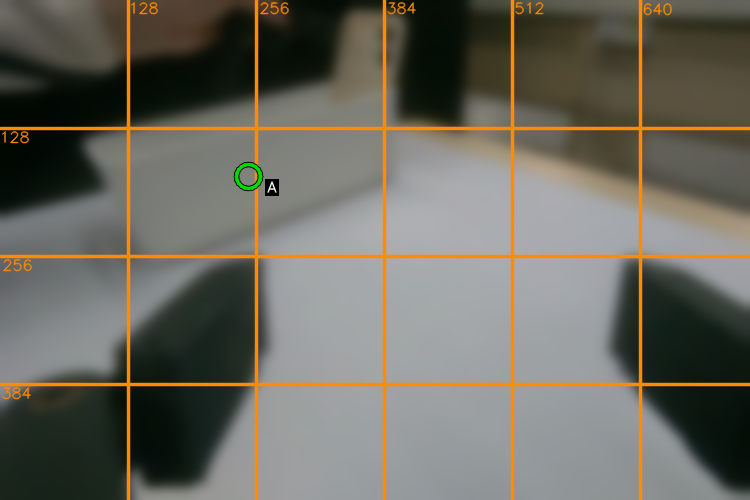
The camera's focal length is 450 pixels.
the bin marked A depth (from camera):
392 mm.
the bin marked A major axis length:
260 mm.
